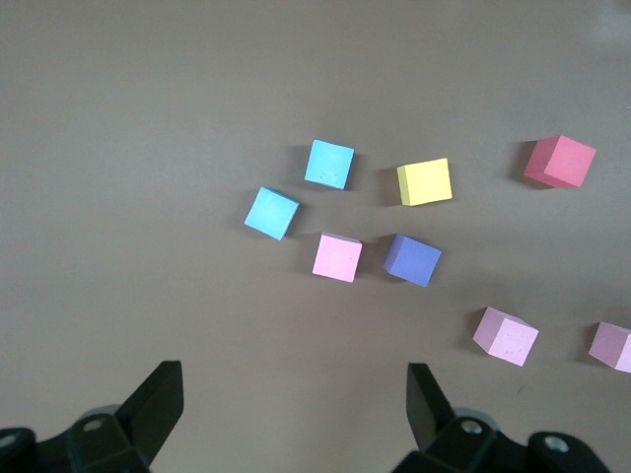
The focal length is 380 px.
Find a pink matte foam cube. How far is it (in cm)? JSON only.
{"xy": [503, 334], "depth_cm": 58.7}
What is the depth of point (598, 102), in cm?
61.0
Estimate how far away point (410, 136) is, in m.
0.614
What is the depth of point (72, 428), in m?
0.102
